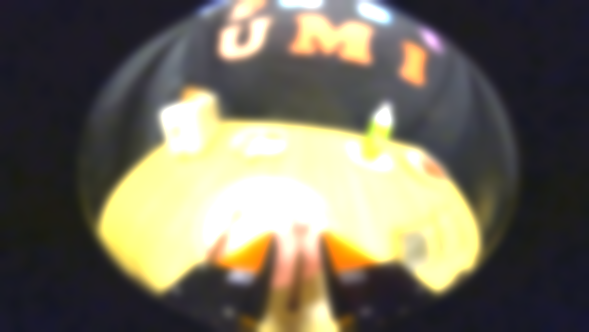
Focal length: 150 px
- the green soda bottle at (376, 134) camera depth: 33.2 cm.
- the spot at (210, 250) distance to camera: 13.4 cm.
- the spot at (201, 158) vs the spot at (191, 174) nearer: The spot at (191, 174).
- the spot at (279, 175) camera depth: 32.4 cm.
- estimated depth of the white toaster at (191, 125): 28.3 cm.
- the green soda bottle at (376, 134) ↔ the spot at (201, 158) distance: 46.1 cm.
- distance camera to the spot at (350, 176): 34.4 cm.
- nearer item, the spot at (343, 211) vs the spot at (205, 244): The spot at (205, 244).
